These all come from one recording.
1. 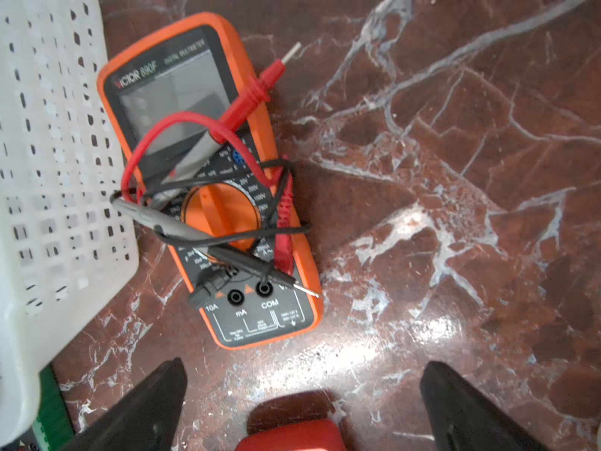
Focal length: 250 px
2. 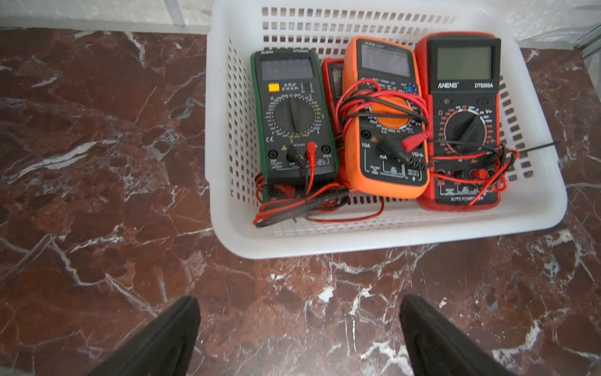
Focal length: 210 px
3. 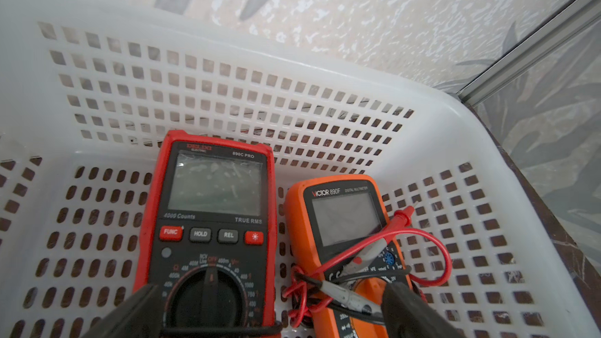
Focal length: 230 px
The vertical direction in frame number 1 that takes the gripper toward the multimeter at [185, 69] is up.
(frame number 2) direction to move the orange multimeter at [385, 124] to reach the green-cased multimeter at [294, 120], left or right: left
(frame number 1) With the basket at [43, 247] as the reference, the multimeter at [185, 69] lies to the right in the picture.
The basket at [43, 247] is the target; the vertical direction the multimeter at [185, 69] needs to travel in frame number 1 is down.
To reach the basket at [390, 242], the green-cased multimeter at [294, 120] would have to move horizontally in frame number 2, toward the right.
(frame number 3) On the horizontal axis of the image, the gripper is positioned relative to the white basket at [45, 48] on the right.
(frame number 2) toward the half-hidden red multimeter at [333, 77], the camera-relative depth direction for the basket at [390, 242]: farther
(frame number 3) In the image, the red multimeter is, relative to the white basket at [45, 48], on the right.
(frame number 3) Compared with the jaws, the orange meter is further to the right in the image.
